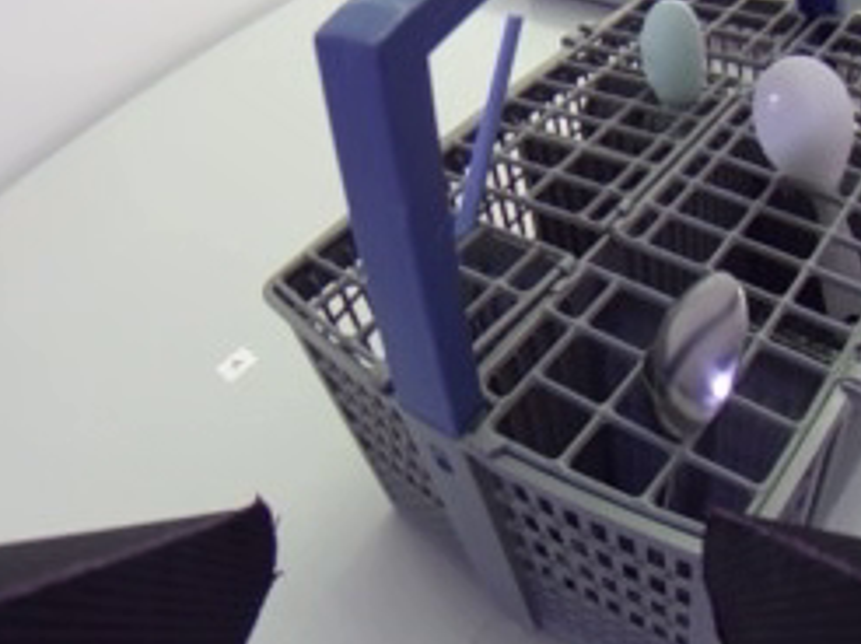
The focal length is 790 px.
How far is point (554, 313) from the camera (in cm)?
18.7
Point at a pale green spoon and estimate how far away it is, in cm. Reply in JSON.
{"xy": [670, 47], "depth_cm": 22.8}
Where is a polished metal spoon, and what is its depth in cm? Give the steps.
Pixel: (705, 337)
Edge pixels: (669, 425), (730, 273)
Apparent size = sqrt((730 - 669)^2 + (425 - 273)^2) = 164 px
True size ≈ 3.4 cm
Distance = focal length * true size / apparent size = 790 * 3.4 / 164 = 16.4 cm
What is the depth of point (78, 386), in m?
0.379
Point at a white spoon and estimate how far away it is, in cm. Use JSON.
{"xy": [799, 110], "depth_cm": 18.6}
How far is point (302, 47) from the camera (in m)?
0.614
